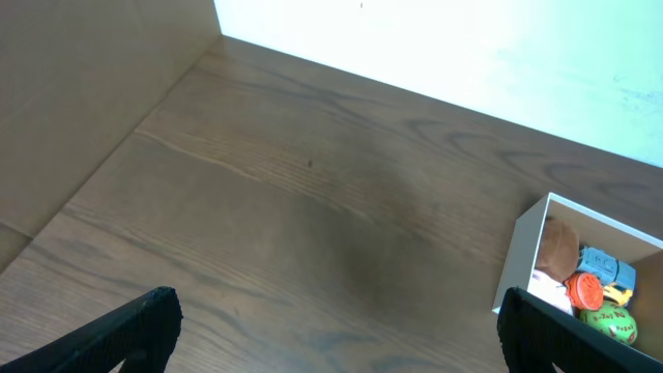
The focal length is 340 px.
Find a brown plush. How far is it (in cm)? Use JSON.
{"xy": [560, 238], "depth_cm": 50.3}
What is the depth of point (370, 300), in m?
0.529
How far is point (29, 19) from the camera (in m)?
0.439
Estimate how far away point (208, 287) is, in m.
0.526
